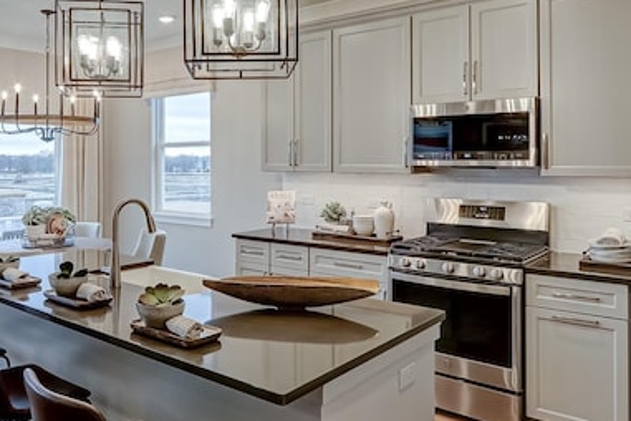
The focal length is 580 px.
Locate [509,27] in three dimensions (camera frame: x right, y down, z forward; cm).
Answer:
(119, -115, 376)

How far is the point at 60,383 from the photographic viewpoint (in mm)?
2220

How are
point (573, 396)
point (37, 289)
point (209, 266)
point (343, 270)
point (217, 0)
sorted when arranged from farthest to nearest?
point (209, 266)
point (343, 270)
point (573, 396)
point (37, 289)
point (217, 0)

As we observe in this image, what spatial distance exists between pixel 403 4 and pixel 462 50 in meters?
0.56

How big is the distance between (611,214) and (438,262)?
1088 mm

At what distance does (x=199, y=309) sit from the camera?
226 centimetres

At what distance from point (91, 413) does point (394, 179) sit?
11.2 feet

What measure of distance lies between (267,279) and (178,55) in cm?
405

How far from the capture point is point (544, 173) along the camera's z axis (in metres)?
3.77

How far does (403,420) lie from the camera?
2.19 m

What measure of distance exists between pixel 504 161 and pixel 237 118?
2477mm

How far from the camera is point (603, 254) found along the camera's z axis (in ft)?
11.4

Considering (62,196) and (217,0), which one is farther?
(62,196)

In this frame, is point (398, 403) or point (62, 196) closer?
point (398, 403)

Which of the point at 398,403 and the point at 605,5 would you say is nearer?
the point at 398,403

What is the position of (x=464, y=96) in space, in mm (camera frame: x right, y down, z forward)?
(956, -749, 3931)

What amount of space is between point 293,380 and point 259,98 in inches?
153

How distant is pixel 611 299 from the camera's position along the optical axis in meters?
3.29

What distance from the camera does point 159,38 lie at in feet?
18.7

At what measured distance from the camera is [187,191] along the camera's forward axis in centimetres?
590

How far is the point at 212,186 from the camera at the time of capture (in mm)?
5596

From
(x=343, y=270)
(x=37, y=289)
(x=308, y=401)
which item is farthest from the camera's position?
(x=343, y=270)

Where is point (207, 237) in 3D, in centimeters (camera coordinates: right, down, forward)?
(-108, 27, 567)
